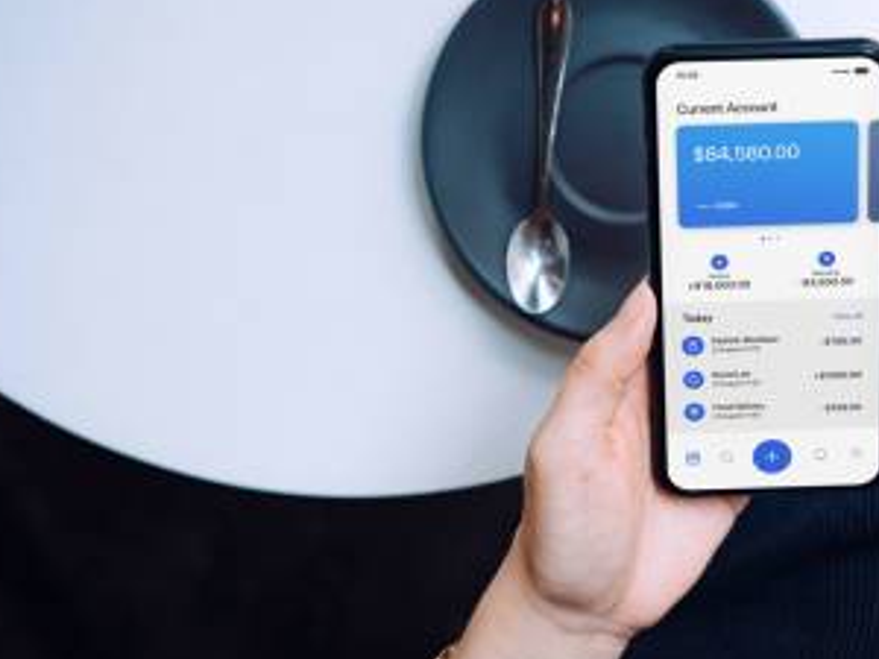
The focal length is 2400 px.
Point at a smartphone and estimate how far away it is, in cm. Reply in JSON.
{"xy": [769, 265], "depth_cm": 82.0}
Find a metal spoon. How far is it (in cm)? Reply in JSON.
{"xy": [540, 226], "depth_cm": 85.0}
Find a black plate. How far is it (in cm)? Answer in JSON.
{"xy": [590, 106], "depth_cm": 86.1}
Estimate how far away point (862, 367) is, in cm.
83.3
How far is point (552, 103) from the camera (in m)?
0.839
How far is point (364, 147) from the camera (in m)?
0.860
